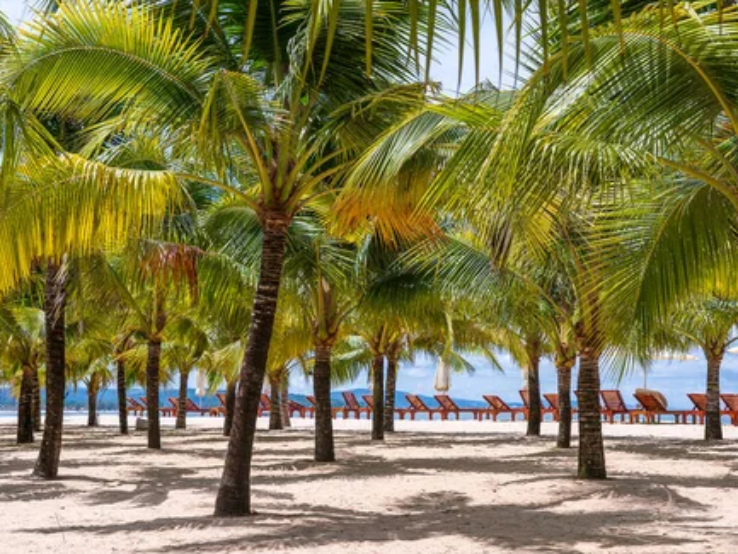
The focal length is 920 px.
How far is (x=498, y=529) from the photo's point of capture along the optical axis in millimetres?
7783

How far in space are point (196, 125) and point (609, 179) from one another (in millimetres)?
3651

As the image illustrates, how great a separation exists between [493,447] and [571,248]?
10.2 m

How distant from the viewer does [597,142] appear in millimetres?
5215

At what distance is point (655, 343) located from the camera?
15503 mm

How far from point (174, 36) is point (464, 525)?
15.5ft

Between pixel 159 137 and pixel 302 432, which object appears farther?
pixel 302 432

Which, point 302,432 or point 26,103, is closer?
point 26,103

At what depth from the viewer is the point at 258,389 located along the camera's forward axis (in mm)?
8358

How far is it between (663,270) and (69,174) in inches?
177

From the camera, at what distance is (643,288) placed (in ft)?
22.4

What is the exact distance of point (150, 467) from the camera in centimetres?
1390

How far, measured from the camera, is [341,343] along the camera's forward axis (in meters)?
27.6

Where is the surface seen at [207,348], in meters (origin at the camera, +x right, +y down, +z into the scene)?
(-4.29, 1.90, 24.40)

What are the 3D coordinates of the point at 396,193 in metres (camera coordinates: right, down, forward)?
(0.24, -0.72, 7.96)

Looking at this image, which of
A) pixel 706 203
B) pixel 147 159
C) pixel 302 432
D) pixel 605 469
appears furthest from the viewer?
pixel 302 432

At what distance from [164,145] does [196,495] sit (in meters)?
3.91

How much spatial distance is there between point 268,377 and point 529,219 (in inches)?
743

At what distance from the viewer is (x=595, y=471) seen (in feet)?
37.6

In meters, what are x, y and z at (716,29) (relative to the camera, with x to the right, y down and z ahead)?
(1.72, -1.22, 4.51)

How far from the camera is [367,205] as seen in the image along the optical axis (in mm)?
7893

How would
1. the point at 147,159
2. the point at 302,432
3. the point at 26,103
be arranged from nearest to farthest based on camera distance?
the point at 26,103 < the point at 147,159 < the point at 302,432
